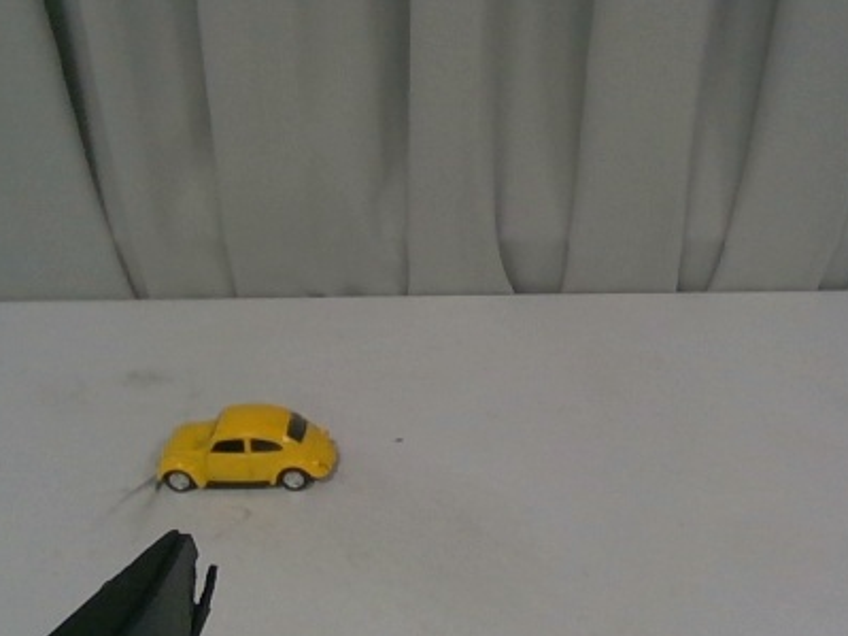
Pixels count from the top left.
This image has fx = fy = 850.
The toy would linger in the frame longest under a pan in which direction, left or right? left
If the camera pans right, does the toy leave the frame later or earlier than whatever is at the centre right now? earlier
